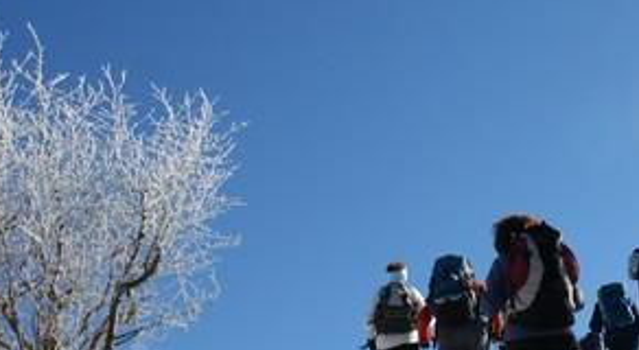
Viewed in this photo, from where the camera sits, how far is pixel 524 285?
20.7 ft

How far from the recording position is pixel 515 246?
254 inches

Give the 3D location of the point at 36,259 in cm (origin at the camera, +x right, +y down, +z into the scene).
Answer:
(-330, 99, 1152)

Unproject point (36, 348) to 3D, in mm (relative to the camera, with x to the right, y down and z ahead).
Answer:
(-3255, 2001, 11315)

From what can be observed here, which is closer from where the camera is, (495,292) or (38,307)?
(495,292)

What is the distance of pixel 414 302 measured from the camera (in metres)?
10.5

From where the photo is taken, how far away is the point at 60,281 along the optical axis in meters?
11.6

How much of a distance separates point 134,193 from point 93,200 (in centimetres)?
51

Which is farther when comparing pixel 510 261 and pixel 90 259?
pixel 90 259

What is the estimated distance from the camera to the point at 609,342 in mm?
13625

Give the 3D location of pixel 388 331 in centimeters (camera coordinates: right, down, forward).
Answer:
(74, 168, 1054)

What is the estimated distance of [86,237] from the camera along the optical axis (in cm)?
1197

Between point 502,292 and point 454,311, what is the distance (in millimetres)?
2882

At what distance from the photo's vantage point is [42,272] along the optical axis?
11.5m

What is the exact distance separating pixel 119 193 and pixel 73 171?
0.61 m

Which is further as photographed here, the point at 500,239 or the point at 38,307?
the point at 38,307

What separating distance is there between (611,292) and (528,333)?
7.63m

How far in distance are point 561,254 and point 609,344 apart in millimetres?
7551

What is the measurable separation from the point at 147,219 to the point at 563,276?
22.6 ft

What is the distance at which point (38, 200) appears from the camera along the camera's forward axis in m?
11.5

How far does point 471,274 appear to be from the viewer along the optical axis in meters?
9.51
